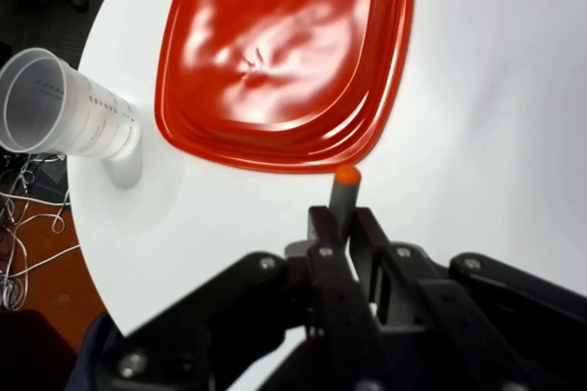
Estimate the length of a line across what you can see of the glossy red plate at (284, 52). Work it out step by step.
True span ≈ 24.0 cm
Edge pixels: (157, 78), (399, 78)
Span in pixels = 399 - 157 = 242 px
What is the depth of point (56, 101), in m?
0.417
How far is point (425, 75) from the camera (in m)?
0.340
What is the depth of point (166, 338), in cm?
9.0
